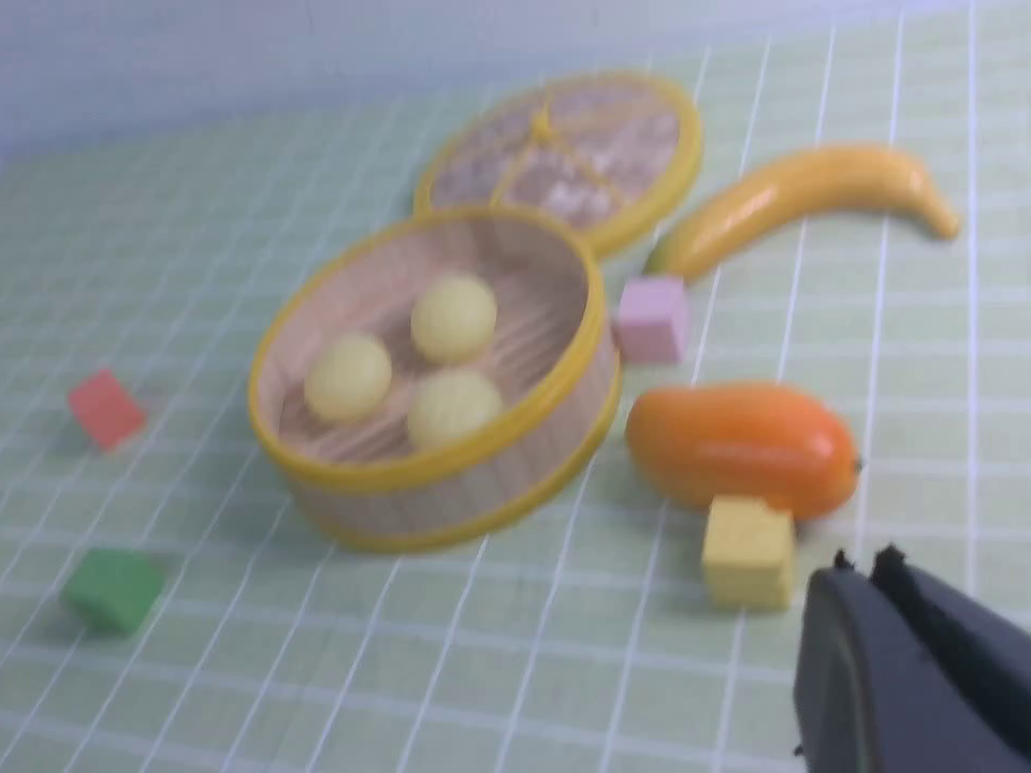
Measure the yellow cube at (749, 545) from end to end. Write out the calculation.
Actual span ≈ 5.0 cm
Endpoints: (743, 609), (755, 499)
Span in the image = √((755 − 743)² + (609 − 499)²) = 111 px
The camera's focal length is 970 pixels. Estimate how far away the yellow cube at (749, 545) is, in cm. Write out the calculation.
Distance from the camera = focal length × actual span ÷ span in the image = 970 × 5.0 ÷ 111 = 43.7 cm
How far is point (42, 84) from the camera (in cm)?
96.4
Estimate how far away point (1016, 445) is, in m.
0.445
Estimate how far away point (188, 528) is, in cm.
59.3
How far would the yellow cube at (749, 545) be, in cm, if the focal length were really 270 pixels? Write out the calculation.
Distance from the camera = focal length × actual span ÷ span in the image = 270 × 5.0 ÷ 111 = 12.2 cm
